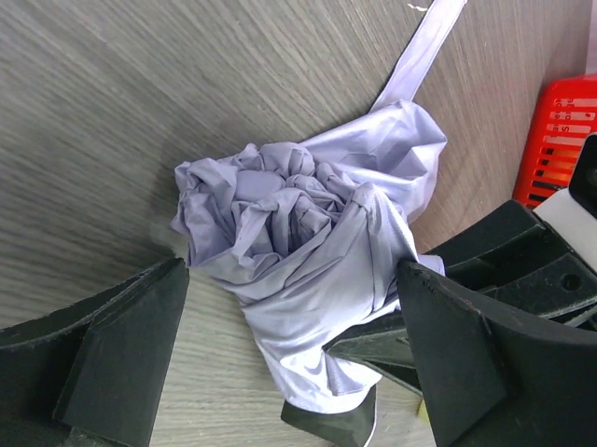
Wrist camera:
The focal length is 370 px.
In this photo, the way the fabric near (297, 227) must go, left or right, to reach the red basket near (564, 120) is right.
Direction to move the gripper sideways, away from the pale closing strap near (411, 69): left.
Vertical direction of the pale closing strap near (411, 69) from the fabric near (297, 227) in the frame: up
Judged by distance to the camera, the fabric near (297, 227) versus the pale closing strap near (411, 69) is closer.
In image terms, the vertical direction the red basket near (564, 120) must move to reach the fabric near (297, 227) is down.
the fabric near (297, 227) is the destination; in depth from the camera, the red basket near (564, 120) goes closer
